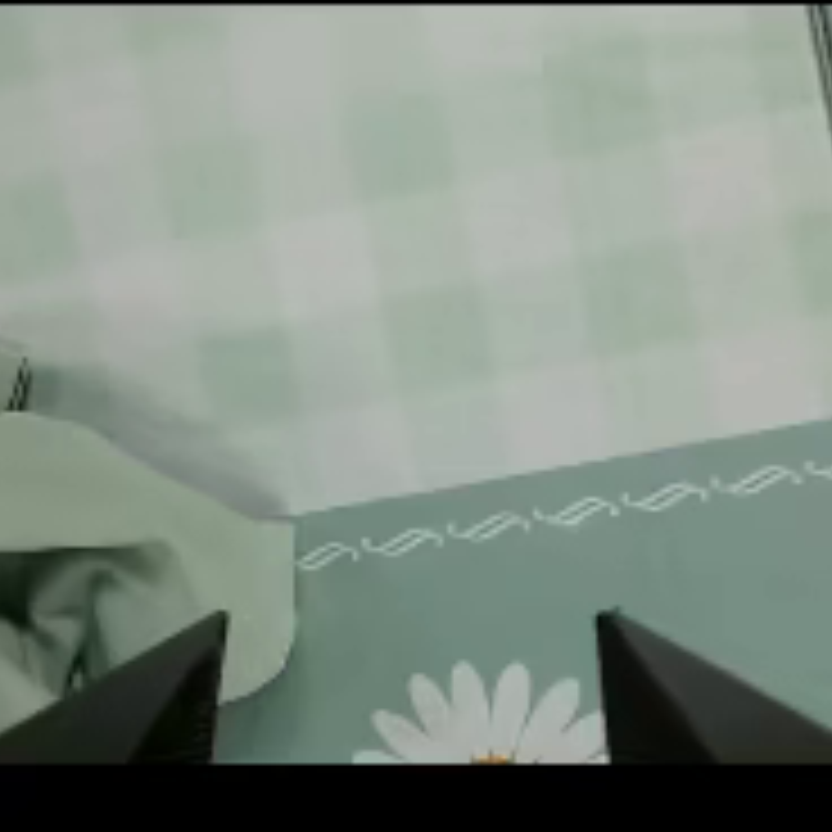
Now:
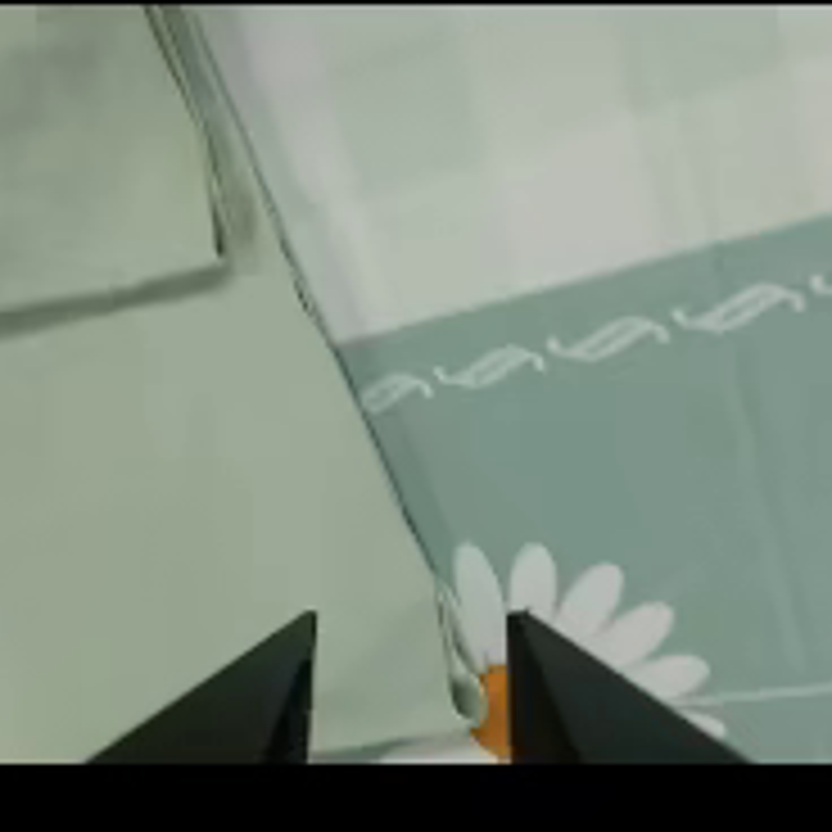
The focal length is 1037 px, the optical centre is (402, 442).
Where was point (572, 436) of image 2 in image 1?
[545, 580]
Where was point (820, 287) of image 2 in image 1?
[718, 486]
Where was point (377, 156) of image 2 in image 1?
[419, 369]
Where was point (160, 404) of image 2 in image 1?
[213, 541]
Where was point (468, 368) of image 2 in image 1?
[472, 526]
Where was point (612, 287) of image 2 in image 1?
[581, 475]
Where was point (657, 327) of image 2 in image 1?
[611, 505]
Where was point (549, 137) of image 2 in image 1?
[544, 371]
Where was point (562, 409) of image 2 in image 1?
[540, 559]
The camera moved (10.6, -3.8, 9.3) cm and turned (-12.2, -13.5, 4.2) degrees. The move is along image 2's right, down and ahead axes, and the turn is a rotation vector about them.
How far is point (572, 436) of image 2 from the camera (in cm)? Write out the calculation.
In image 1: (545, 580)
Lens distortion: small
Corrected for the turn = (545, 580) rotated by (12.2, 13.5, -4.2) degrees = (809, 338)
Parallax in x = 809 - 572 = 237 px
Pixels from centre = 809 - 402 = 407 px
Depth = (focal length · move right - pixels from centre · move ahead) / parallax = (1037 · 10.6 - 407 · 9.3) / 237 = (10992.2 - 3785.1) / 237 = 7207.1 / 237 = 30.4 cm
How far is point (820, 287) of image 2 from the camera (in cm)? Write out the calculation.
In image 1: (718, 486)
Lens distortion: small
Corrected for the turn = (718, 486) rotated by (12.2, 13.5, -4.2) degrees = (1015, 219)
Parallax in x = 1015 - 820 = 195 px
Pixels from centre = 1015 - 402 = 613 px
Depth = (focal length · move right - pixels from centre · move ahead) / parallax = (1037 · 10.6 - 613 · 9.3) / 195 = (10992.2 - 5700.9) / 195 = 5291.3 / 195 = 27.1 cm
